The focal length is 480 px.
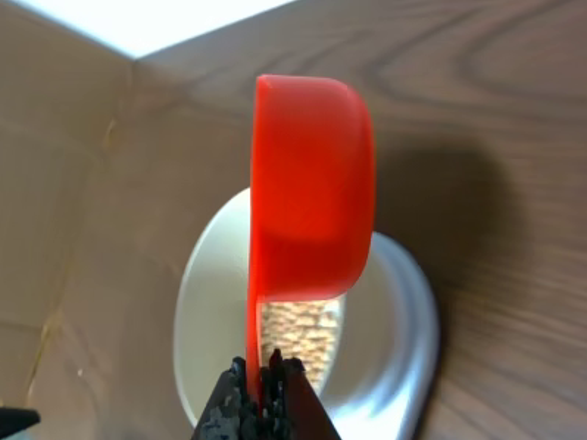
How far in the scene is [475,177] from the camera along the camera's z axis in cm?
32.0

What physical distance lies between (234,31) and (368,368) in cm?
52.0

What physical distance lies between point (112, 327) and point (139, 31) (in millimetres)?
499

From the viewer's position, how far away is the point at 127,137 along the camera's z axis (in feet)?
2.85

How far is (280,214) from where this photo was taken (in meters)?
0.10

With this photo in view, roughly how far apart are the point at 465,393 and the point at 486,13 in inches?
10.02

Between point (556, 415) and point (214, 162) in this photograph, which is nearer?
point (556, 415)

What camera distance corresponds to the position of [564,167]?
11.06 inches

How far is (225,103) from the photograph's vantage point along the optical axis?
609 mm

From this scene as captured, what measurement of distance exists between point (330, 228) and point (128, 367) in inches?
23.92

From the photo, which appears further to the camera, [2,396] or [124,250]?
[2,396]

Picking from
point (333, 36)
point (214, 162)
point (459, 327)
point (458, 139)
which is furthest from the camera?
point (214, 162)

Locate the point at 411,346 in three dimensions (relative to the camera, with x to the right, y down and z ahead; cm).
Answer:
(6.9, 7.6, 29.0)

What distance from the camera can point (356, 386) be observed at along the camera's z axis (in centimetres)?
26.4

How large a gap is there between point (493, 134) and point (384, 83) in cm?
11.7

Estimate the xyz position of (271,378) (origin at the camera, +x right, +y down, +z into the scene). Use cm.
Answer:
(-0.4, 2.8, 8.4)

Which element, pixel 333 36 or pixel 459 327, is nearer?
pixel 459 327

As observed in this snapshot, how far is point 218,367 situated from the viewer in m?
0.35

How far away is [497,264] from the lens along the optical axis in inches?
11.56

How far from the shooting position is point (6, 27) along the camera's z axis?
825mm

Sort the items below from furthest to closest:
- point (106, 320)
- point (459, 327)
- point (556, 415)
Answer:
point (106, 320) > point (459, 327) > point (556, 415)

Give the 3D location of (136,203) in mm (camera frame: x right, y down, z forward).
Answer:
(-255, -26, 753)

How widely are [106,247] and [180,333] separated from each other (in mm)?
525
